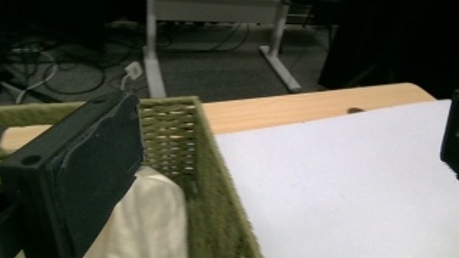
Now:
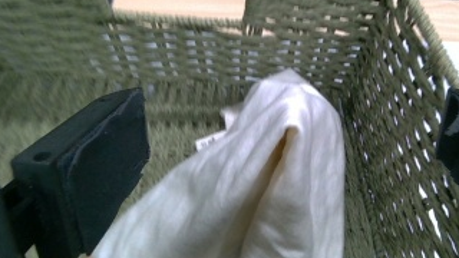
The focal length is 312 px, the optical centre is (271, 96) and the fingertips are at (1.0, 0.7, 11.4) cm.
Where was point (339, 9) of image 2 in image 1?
[167, 123]
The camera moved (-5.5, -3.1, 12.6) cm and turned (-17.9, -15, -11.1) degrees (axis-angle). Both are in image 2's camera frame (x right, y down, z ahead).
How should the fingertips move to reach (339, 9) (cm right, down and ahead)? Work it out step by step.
Match in image 1: (167, 123)
Lens distortion: small
Without the rotation = (167, 123) rotated by (17.9, 15, 11.1) degrees = (257, 13)
Shift in x = 257 − 339 = -82 px
Pixels from centre = 257 − 271 = -14 px
Depth = (focal length × move right − pixels from centre × move ahead) / shift = (312 × (-5.5) − (-14) × 12.6) / (-82) = (-1716 − (-176.4)) / (-82) = -1539.6 / (-82) = 18.8 cm
Right of the camera = (x − centre x) × depth / focal length = (339 − 271) × 18.8 / 312 = 4.1 cm
Down from the camera = (y − centre y) × depth / focal length = (9 − 96) × 18.8 / 312 = -5.2 cm
From the fingertips = (right, down, depth) − fingertips = (4.1, -5.2, 18.8) − (1.0, 0.7, 11.4) = (3.1, -5.9, 7.4) cm
Between the fingers? no
